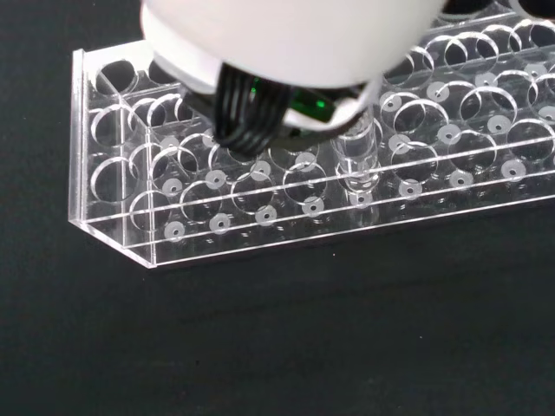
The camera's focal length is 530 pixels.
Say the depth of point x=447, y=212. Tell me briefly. Depth: 0.251 m.
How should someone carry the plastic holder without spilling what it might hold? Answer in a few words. Keep it level, with both hands.
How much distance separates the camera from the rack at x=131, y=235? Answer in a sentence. The camera is 0.241 m from the rack at x=131, y=235.
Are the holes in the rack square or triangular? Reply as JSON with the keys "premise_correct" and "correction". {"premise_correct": false, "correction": "The holes are round."}
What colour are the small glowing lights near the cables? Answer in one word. Green
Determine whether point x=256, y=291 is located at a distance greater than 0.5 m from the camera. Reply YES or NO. NO
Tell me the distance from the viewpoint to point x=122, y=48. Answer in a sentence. It's roughly 0.232 m from the lens.
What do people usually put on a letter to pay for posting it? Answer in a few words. A postage stamp.
